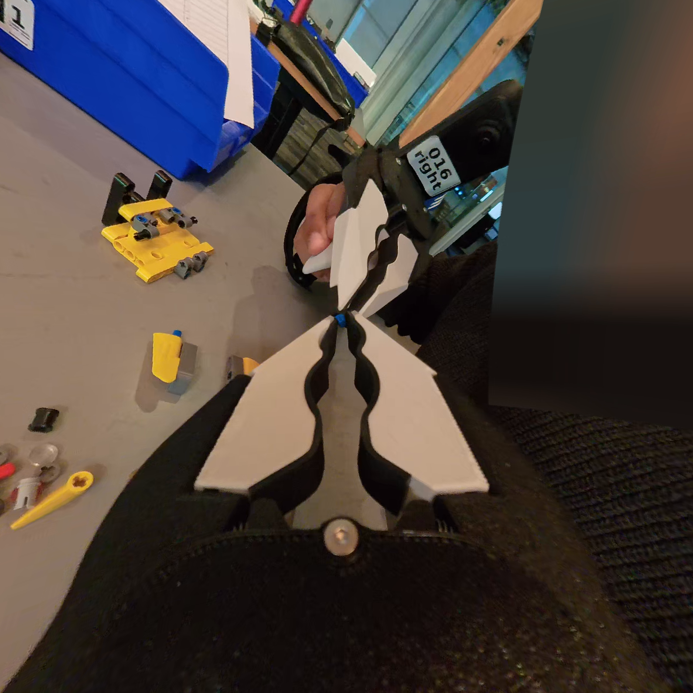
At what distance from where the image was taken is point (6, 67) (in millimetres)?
212

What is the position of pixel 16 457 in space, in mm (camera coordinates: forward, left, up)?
(112, 125, -42)

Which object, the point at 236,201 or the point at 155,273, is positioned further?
the point at 236,201

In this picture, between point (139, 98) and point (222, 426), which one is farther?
point (139, 98)

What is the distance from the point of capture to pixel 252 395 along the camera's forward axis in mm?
88

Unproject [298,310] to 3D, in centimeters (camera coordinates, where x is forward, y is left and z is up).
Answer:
(28.7, 4.7, 3.5)

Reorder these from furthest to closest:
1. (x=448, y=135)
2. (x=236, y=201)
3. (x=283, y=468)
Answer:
(x=236, y=201), (x=448, y=135), (x=283, y=468)

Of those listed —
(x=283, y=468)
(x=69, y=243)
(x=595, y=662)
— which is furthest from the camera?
(x=69, y=243)

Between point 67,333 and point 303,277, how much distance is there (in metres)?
0.197

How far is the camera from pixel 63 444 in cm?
12.3

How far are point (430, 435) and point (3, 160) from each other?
27.4cm

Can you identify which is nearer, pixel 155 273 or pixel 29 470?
pixel 29 470

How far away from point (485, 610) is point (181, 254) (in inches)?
9.68

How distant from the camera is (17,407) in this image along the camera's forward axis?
4.73 inches

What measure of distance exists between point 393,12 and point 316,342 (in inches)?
264.54

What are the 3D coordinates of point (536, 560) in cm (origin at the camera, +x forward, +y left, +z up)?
(5.2, -3.4, -3.8)

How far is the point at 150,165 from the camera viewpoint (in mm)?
259

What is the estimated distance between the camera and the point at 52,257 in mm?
162

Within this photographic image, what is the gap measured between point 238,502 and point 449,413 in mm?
56

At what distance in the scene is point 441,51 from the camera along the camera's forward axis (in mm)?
4516

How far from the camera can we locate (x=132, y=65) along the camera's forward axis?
0.215 m

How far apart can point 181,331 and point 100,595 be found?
157 millimetres

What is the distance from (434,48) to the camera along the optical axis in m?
4.547
